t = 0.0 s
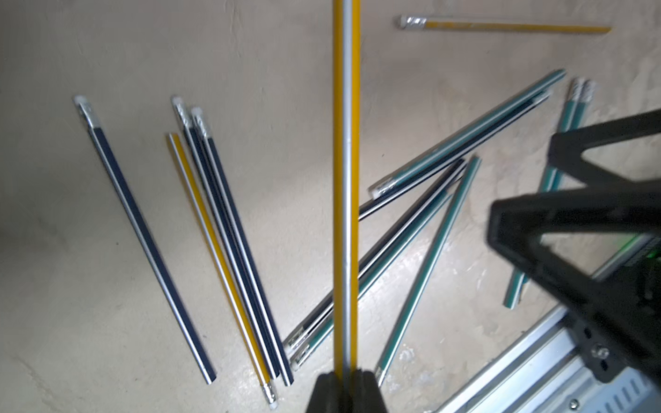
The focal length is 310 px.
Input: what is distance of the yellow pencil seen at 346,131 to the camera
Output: About 77mm.
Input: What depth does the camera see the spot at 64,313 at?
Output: About 199mm.
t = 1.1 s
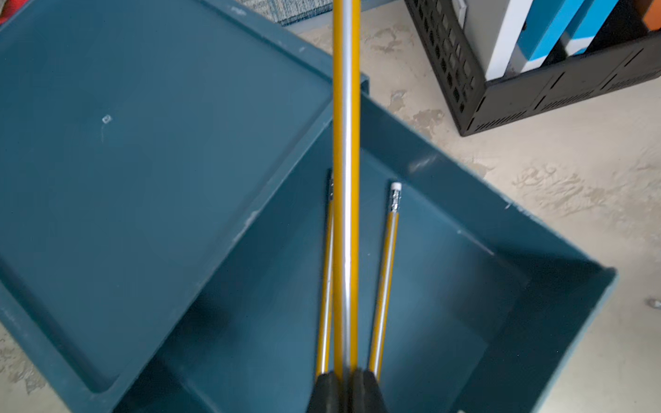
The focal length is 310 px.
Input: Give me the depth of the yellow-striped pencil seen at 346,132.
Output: About 77mm.
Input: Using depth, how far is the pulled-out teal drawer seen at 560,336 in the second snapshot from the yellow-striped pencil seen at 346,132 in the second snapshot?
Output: About 127mm.
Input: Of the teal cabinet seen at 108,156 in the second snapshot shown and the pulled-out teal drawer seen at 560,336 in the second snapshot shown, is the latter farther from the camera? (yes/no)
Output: No.
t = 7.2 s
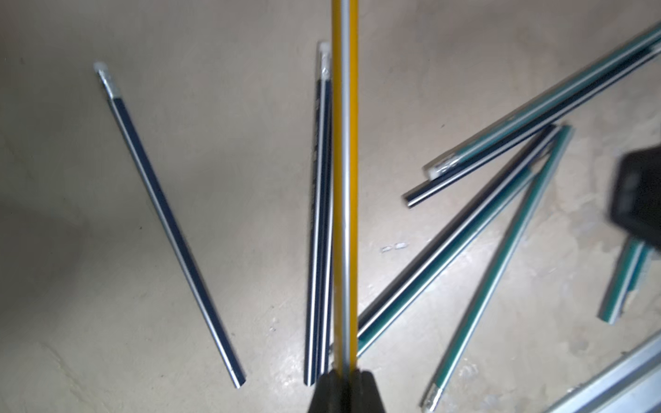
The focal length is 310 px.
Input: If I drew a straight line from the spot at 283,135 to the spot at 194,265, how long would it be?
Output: About 85mm.
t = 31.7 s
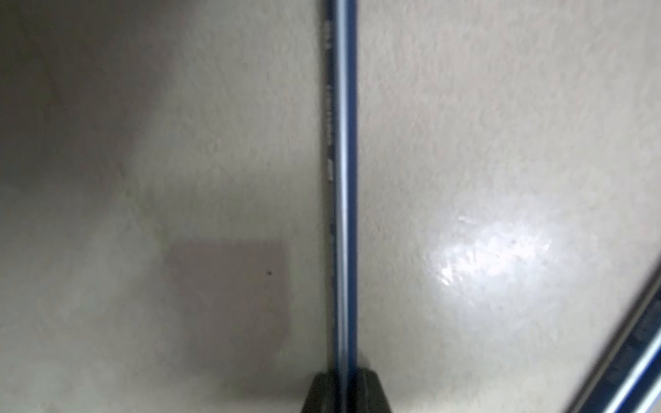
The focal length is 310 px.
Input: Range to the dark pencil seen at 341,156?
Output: About 64mm.
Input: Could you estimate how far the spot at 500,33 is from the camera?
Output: About 57mm.
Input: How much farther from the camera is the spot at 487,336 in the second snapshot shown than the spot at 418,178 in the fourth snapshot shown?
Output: 111mm.
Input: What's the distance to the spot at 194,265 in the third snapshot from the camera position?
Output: About 183mm.
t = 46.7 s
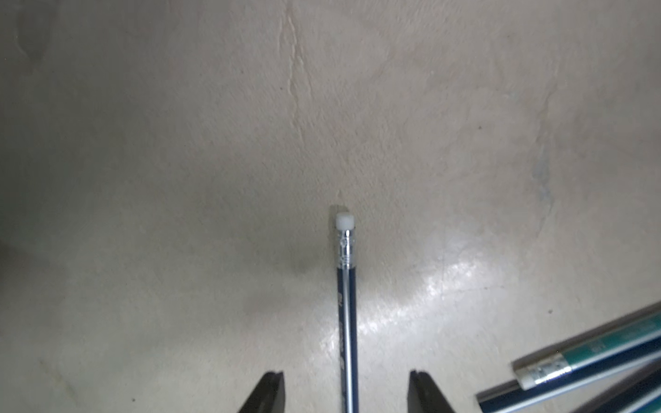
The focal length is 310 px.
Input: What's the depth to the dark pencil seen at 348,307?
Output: About 122mm.
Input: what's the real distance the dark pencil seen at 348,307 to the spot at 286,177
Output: About 52mm.
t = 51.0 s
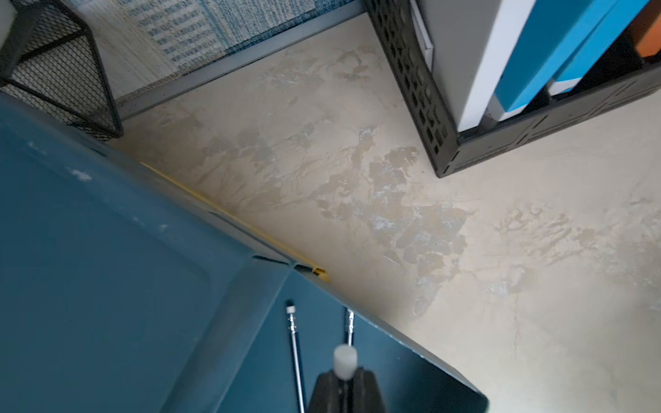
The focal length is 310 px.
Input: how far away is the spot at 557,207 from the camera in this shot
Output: About 306mm.
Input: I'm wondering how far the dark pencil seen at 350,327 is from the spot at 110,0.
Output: About 376mm.
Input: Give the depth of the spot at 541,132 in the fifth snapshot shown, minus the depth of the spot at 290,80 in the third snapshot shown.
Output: -74mm.
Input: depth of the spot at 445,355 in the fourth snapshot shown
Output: About 78mm.
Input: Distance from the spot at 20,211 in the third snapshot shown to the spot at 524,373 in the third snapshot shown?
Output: About 306mm.
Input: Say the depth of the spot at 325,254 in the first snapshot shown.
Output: About 223mm.
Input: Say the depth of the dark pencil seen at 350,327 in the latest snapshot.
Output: About 244mm.
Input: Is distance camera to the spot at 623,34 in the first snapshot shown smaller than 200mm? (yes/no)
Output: No.
